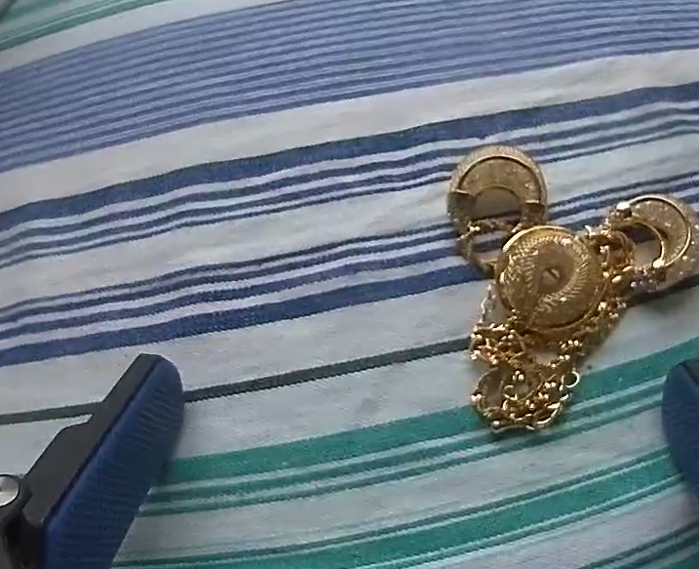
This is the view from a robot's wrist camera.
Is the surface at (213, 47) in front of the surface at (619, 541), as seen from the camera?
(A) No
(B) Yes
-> (A) No
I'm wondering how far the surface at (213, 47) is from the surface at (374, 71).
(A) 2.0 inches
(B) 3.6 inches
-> (A) 2.0 inches
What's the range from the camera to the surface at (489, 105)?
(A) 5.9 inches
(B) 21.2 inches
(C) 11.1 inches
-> (A) 5.9 inches
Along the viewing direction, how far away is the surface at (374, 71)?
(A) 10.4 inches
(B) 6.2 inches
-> (B) 6.2 inches
